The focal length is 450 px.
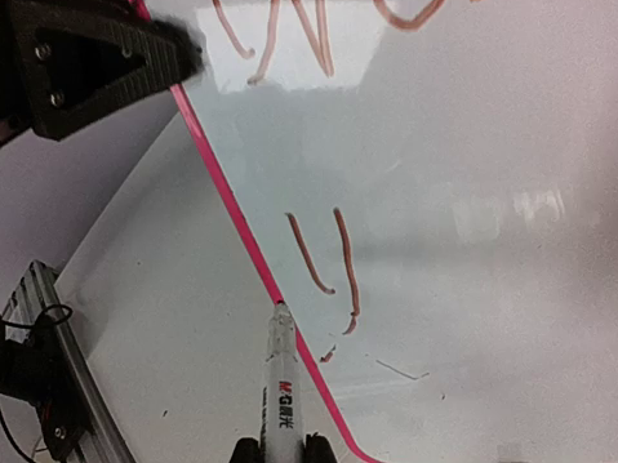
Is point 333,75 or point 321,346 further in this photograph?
point 321,346

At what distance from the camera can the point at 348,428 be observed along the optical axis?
22.1 cm

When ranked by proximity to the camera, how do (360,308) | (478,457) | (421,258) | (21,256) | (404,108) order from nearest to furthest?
(404,108) → (421,258) → (360,308) → (478,457) → (21,256)

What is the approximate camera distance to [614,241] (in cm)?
12.0

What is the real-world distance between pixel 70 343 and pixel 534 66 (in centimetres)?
52.1

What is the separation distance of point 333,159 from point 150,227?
39.5 centimetres

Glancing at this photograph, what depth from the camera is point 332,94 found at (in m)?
0.13

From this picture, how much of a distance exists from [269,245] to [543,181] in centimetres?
10.3

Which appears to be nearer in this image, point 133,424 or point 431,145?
point 431,145

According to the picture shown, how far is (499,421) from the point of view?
0.18 metres

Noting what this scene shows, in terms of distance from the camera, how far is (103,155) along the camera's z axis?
0.56 metres

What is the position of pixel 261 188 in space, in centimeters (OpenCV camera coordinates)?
(-1.7, -1.5, 16.0)

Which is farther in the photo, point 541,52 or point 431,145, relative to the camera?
point 431,145

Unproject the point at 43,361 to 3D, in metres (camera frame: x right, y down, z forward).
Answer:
(-0.293, 0.146, 0.418)

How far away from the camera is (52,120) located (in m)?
0.16

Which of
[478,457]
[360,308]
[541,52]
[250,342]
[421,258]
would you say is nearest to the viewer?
[541,52]

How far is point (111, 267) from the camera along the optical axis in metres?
0.49

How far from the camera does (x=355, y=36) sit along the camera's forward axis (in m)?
0.12

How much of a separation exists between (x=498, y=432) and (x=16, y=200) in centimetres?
59.3

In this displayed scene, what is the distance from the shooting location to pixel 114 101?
6.02 inches

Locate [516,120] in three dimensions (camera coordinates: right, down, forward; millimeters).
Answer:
(59, -31, 115)

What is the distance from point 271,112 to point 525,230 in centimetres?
9.0

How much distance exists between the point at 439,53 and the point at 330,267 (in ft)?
0.29
